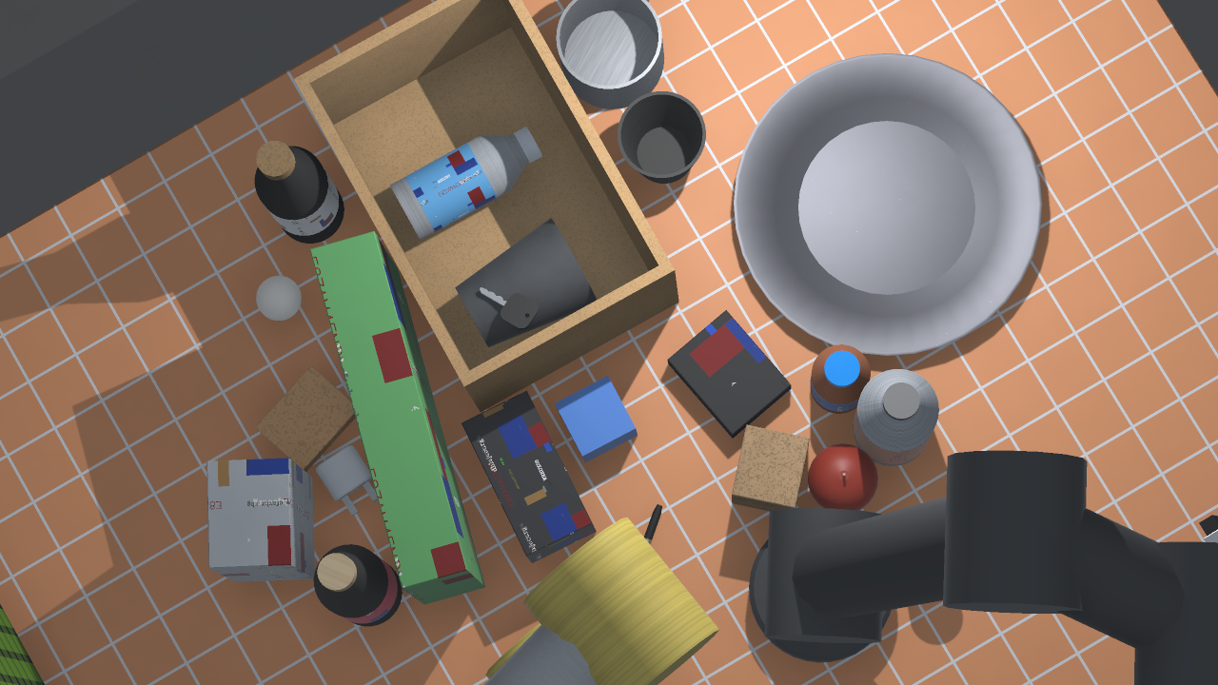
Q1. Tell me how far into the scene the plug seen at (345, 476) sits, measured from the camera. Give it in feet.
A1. ~9.6 feet

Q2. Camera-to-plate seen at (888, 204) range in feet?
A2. ~9.7 feet

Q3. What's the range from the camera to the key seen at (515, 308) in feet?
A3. ~9.4 feet

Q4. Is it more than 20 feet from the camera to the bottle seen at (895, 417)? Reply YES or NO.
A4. NO

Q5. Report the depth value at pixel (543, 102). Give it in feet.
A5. ~9.8 feet

